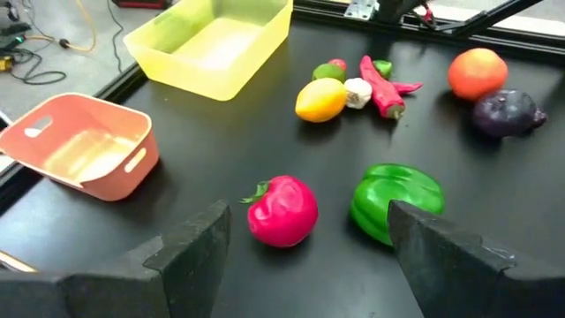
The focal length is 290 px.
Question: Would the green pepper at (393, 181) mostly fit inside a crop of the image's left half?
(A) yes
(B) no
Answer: B

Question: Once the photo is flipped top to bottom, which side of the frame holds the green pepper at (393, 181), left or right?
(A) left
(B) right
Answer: B

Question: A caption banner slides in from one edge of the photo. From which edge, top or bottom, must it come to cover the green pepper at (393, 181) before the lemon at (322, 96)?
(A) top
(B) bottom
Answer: B

